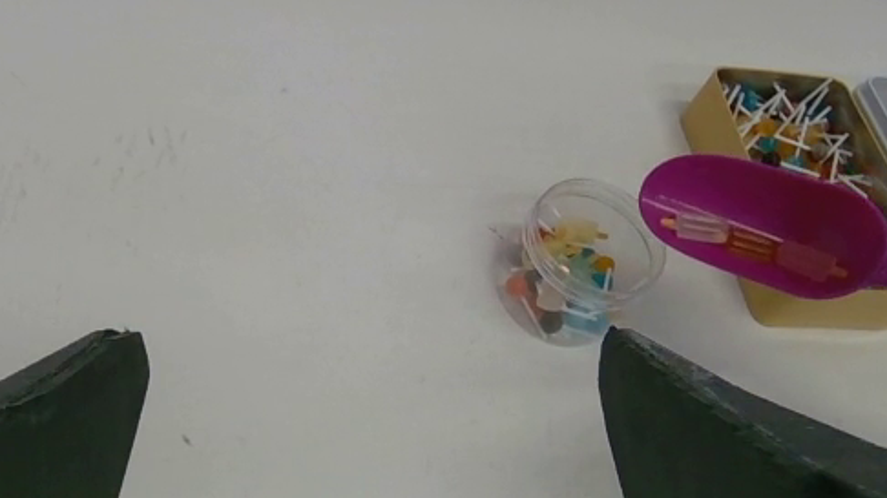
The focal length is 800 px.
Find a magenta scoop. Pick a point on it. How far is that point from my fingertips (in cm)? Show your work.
Where the fingertips would meet: pixel (368, 347), depth ~ 14.9 cm
Magenta scoop: pixel (776, 225), depth ~ 40.0 cm
Ahead = object depth - fingertip depth = 40.0 - 14.9 = 25.1 cm
Right of the fingertips ~ 20.5 cm
Down from the fingertips ~ -3.1 cm
Straight-line distance = sqrt(ahead**2 + right**2 + down**2) = sqrt(25.1**2 + 20.5**2 + (-3.1)**2) = 32.6 cm
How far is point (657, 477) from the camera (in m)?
0.12
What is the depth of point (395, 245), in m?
0.51
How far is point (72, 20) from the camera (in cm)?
56.2
